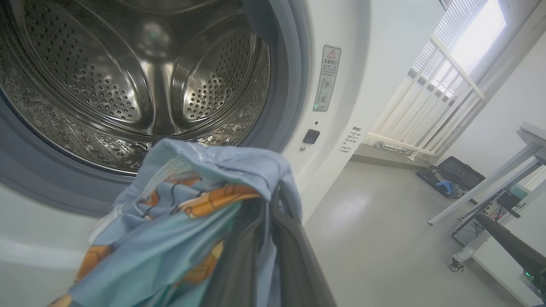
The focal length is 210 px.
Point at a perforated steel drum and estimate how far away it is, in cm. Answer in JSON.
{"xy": [129, 73], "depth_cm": 43.6}
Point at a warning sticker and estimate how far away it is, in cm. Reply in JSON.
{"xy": [330, 51], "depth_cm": 23.2}
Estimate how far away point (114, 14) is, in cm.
36.2
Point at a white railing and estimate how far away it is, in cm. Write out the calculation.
Pixel: (435, 98)
Endpoints: (405, 147), (459, 65)
Size in the image = sqrt((459 - 405)^2 + (147 - 65)^2) = 98 px
True size ≈ 71.4 cm
Depth = focal length * true size / size in the image = 210 * 71.4 / 98 = 153.0 cm
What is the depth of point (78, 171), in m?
0.248
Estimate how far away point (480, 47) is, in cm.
143.4
